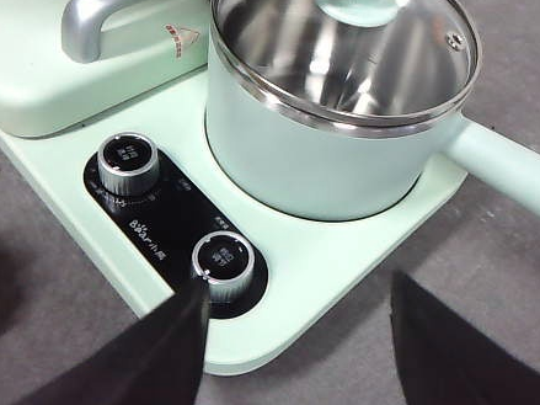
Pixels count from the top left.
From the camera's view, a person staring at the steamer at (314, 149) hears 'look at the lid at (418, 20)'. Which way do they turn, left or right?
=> right
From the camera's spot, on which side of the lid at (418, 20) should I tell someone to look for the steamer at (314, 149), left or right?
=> left
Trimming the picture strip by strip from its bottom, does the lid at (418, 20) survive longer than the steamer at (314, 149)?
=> yes
